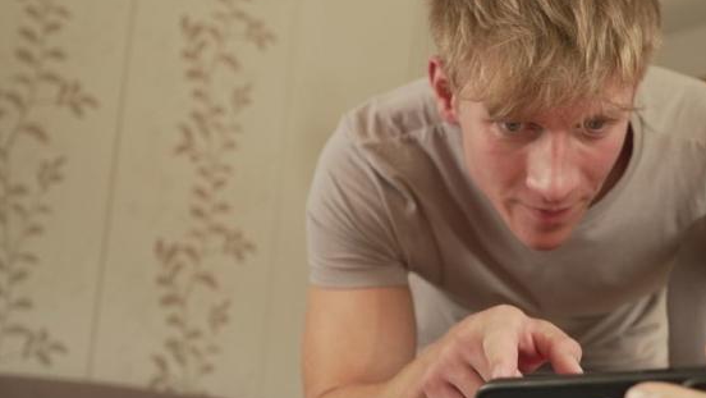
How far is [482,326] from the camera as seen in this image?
3.04ft

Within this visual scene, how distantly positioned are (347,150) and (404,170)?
10cm

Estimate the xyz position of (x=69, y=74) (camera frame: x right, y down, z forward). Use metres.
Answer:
(-0.84, -0.37, 3.38)

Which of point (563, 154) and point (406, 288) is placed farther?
point (406, 288)

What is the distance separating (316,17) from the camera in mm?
4072

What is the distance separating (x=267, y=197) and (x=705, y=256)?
8.30 feet

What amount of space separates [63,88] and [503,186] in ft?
7.49

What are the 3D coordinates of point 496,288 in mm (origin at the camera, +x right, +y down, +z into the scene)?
(216, 134, 1583)

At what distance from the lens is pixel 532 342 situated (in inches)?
35.0

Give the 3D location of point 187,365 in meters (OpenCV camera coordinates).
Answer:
(-0.53, 0.54, 3.49)

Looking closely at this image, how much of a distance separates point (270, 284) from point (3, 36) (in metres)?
1.15

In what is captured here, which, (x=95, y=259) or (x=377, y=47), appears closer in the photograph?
(x=95, y=259)

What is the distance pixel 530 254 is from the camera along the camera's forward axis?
1.52m

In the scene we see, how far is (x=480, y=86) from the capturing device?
4.16 ft

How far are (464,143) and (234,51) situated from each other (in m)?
2.49

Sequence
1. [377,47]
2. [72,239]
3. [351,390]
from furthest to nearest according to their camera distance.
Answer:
[377,47]
[72,239]
[351,390]

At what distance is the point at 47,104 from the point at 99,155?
210mm

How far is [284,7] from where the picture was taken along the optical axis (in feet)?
13.0

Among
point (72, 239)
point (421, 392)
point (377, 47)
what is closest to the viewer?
point (421, 392)

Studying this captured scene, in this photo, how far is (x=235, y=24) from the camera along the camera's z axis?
3810 mm

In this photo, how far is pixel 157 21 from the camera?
11.8 feet

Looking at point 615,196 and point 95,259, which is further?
point 95,259

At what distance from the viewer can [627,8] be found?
1.28 meters
